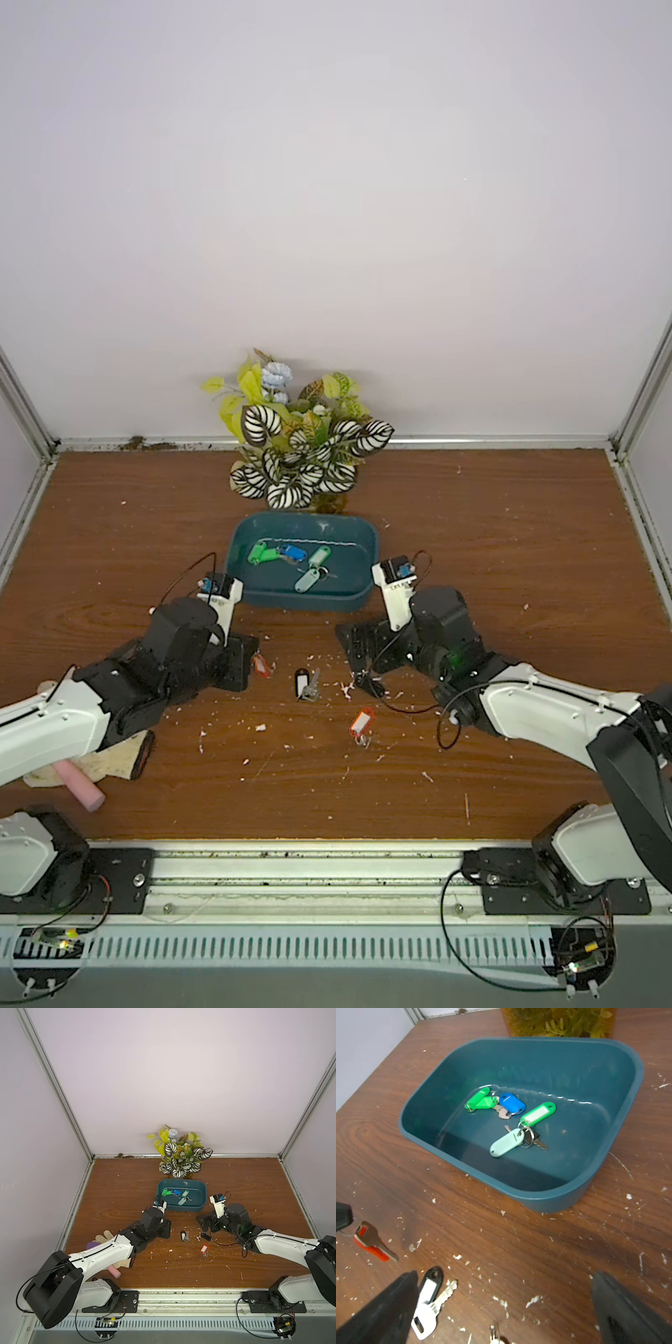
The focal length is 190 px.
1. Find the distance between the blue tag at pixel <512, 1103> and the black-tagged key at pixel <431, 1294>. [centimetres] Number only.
24.2
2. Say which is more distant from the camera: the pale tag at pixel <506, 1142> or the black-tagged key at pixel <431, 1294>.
pale tag
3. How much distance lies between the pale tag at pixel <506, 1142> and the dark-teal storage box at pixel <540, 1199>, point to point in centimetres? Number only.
12.3
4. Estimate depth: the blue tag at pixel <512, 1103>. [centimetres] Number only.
27.1
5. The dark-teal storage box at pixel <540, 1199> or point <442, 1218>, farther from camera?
point <442, 1218>
